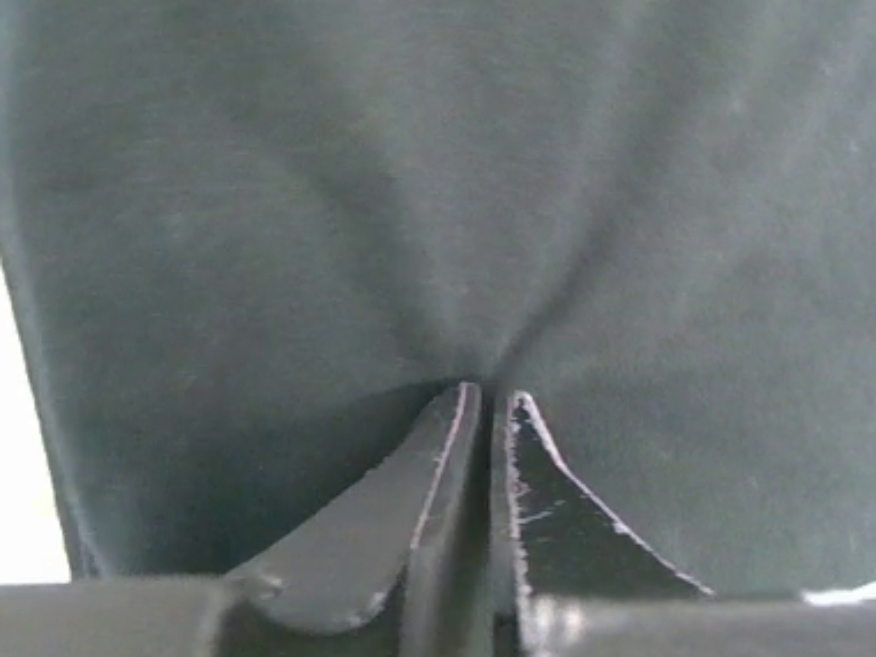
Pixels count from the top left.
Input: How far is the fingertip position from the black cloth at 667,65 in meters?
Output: 0.067 metres.
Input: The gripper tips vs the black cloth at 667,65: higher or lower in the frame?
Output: Lower.
